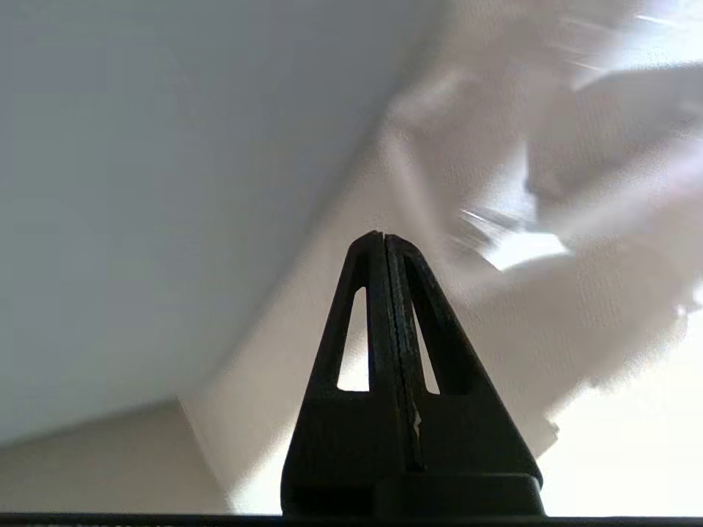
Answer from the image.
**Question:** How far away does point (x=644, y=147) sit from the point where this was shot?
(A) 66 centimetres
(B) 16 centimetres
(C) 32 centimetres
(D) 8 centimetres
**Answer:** B

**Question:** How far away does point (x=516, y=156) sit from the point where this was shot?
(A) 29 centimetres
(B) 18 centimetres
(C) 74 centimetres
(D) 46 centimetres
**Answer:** B

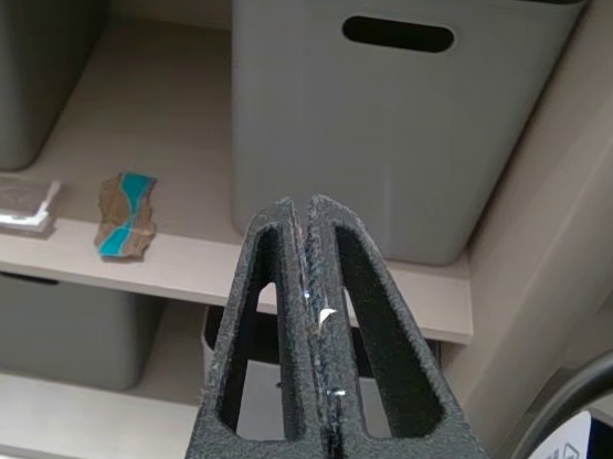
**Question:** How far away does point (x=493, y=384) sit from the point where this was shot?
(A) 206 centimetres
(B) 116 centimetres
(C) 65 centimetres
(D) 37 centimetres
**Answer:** C

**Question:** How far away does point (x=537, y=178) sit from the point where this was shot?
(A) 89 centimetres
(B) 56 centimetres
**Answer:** B

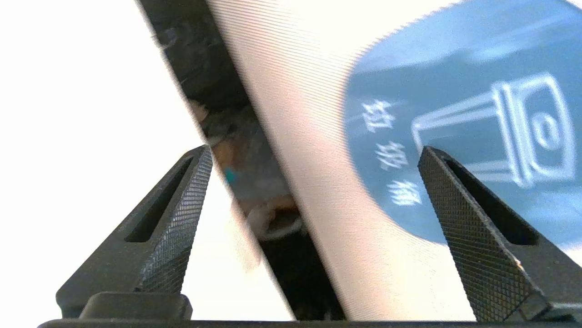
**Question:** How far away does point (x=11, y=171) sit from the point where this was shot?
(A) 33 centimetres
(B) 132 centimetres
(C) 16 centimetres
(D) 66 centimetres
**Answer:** C

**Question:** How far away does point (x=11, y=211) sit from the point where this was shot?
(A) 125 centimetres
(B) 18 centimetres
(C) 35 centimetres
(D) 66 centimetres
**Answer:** B

